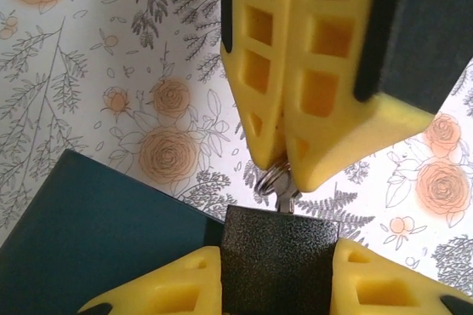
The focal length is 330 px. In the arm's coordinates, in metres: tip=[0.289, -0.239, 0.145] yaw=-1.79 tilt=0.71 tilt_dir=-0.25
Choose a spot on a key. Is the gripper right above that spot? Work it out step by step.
Key: at (285, 196)
Spot straight below the gripper: (274, 262)
Offset right in the image ~ 0.003 m
Offset up in the image ~ 0.018 m
Image right, in the arm's axes = (cos(yaw), sin(yaw)) = (cos(-1.79), sin(-1.79)) = (-0.217, -0.976)
Image up, in the arm's axes = (-sin(yaw), cos(yaw)) = (0.976, -0.217)
Move = offset right * image right + offset up * image up = 0.003 * (-0.217, -0.976) + 0.018 * (0.976, -0.217) = (0.017, -0.007) m
Target = tip + move = (0.289, -0.239) + (0.017, -0.007) = (0.306, -0.246) m
Distance to move = sqrt(0.017**2 + (-0.007)**2) = 0.018 m
Lined up (within 0.02 m)? 0.018 < 0.02, so yes
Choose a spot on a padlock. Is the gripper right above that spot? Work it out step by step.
Padlock: at (278, 272)
Spot straight below the gripper: (274, 262)
Offset right in the image ~ 0.000 m
Offset up in the image ~ -0.001 m
Image right, in the arm's axes = (cos(yaw), sin(yaw)) = (cos(-1.79), sin(-1.79)) = (-0.217, -0.976)
Image up, in the arm's axes = (-sin(yaw), cos(yaw)) = (0.976, -0.217)
Move = offset right * image right + offset up * image up = 0.000 * (-0.217, -0.976) + (-0.001) * (0.976, -0.217) = (-0.001, 0.000) m
Target = tip + move = (0.289, -0.239) + (-0.001, 0.000) = (0.288, -0.239) m
Distance to move = sqrt((-0.001)**2 + 0.000**2) = 0.001 m
Lined up (within 0.02 m)? 0.001 < 0.02, so yes
